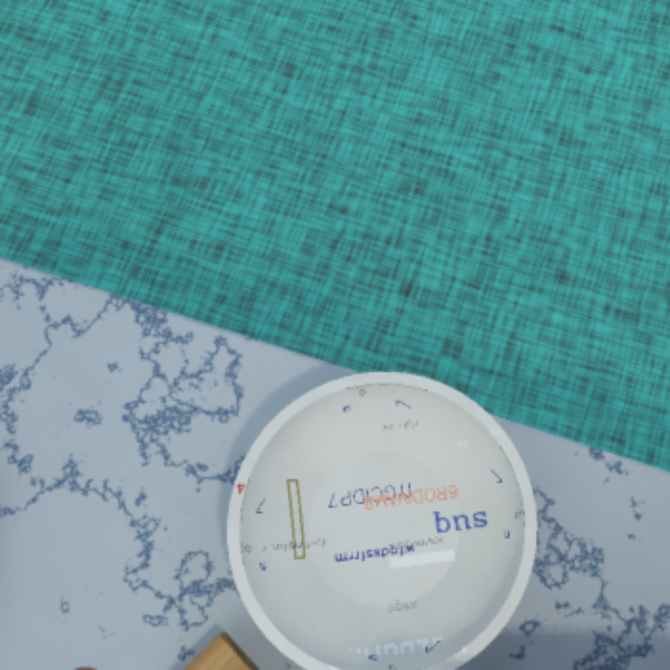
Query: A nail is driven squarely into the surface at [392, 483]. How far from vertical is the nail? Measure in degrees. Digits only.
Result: 0
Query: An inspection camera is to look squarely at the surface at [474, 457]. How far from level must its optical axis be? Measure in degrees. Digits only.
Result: 45
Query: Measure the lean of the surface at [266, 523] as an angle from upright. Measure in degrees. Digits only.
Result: 44
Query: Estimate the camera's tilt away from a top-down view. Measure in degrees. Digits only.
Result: 16
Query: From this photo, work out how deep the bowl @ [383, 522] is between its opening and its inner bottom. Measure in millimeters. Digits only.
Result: 32
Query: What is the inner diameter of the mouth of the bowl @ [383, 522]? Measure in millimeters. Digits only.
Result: 120
